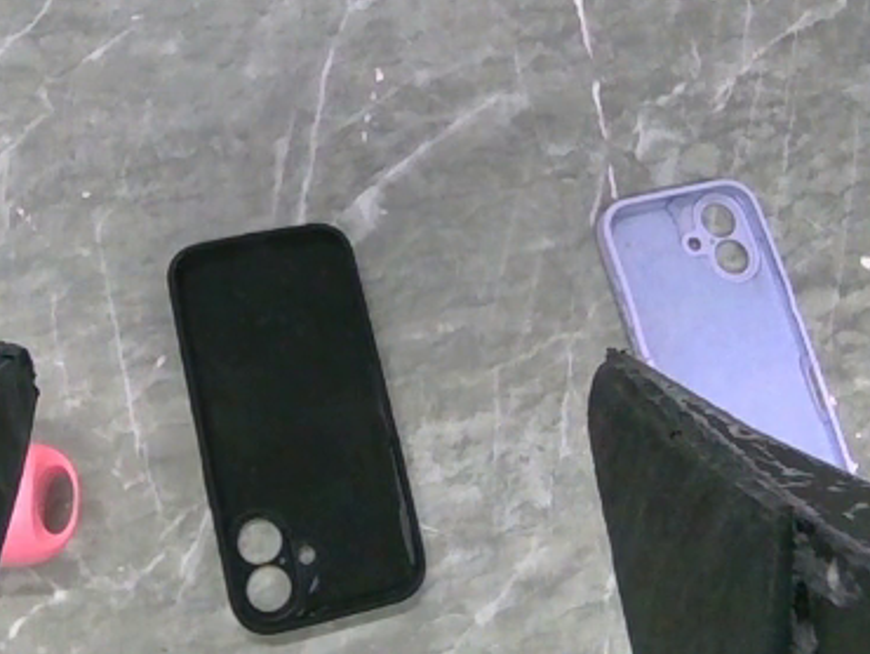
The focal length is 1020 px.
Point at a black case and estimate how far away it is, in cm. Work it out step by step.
Position in the image: (292, 426)
Edge pixels: (253, 233), (336, 620)
Span in pixels = sqrt((336 - 253)**2 + (620 - 233)**2) = 396 px
True span ~ 15.4 cm
Distance = focal length * true span / span in pixels = 1020 * 15.4 / 396 = 39.7 cm
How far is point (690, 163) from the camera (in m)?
0.463
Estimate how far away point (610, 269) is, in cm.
44.0
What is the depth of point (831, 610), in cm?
7.5
